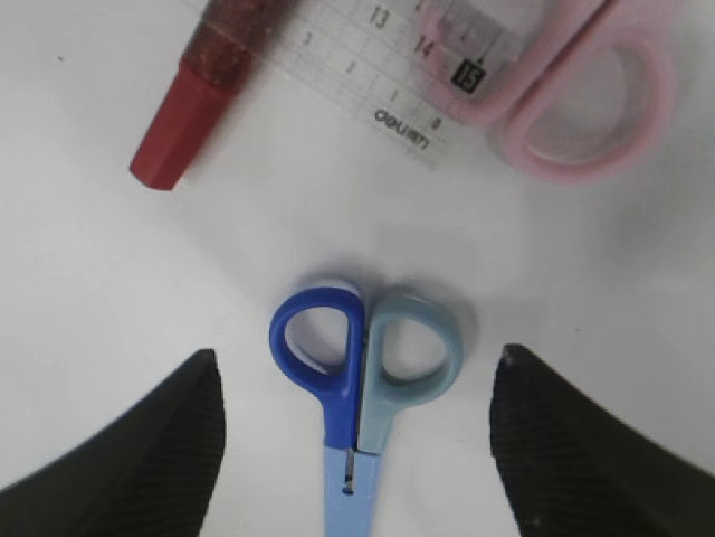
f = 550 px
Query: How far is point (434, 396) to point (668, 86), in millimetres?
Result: 95mm
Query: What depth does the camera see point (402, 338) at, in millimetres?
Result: 154mm
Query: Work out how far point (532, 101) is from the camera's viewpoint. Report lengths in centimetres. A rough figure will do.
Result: 11cm
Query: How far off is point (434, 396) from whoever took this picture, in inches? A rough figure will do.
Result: 6in
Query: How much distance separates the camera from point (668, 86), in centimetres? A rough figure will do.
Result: 11cm
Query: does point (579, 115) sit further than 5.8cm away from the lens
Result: Yes
